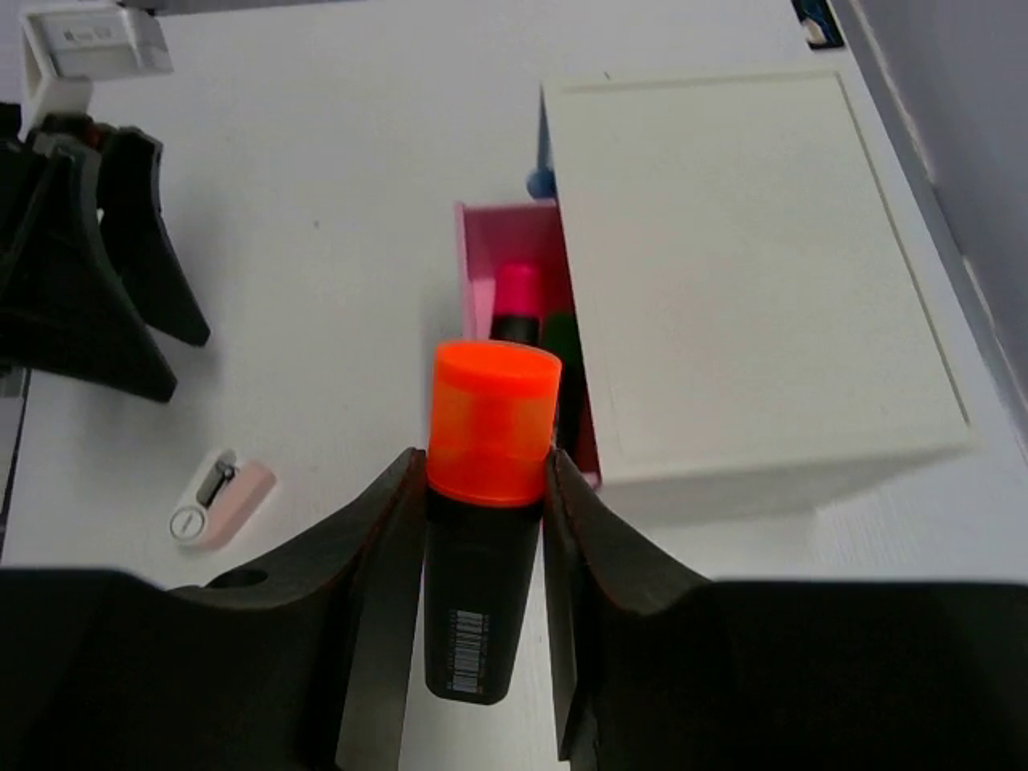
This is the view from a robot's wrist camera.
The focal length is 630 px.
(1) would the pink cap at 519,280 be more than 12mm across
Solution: yes
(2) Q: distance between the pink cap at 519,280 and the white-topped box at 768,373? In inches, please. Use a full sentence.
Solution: The distance separating the pink cap at 519,280 and the white-topped box at 768,373 is roughly 5.7in.
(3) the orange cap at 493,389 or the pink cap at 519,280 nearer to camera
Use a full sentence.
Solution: Between the orange cap at 493,389 and the pink cap at 519,280, the lens is nearest to the orange cap.
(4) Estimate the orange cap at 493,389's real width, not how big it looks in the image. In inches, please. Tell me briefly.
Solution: The orange cap at 493,389 has a width of 1.0in.
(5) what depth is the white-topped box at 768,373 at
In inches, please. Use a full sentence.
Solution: The distance between the lens and the white-topped box at 768,373 is 11.3in.
